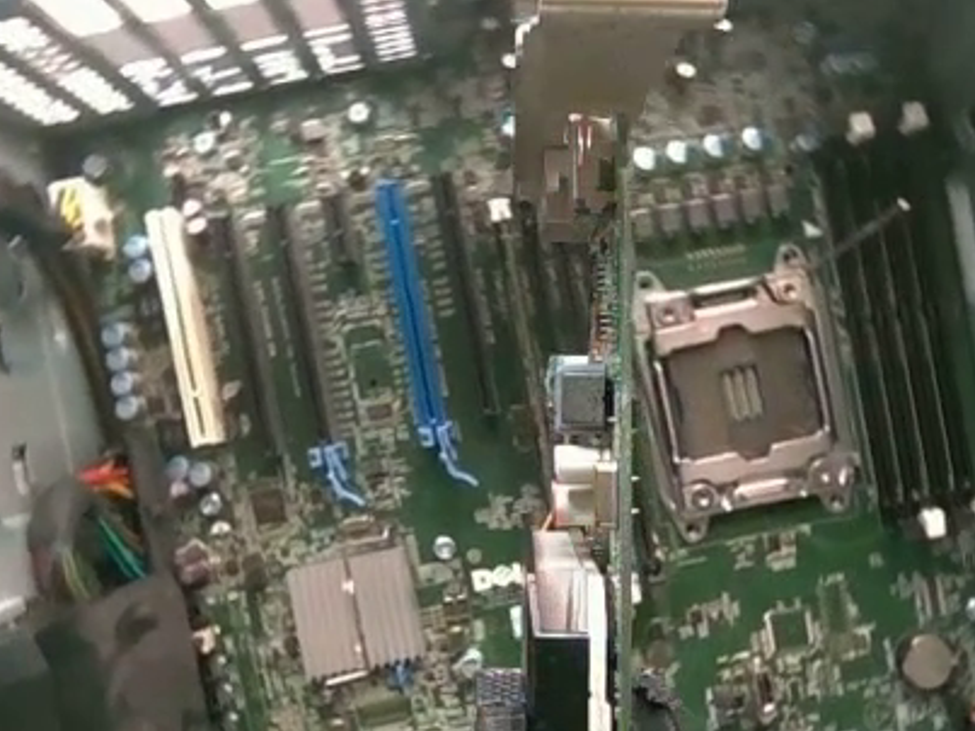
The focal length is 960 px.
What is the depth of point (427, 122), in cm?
35.6
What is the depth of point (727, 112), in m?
0.358
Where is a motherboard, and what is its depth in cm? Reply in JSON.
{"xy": [339, 311], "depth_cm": 35.5}
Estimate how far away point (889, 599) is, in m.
0.363
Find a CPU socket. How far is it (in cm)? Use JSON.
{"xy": [741, 373], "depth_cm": 35.8}
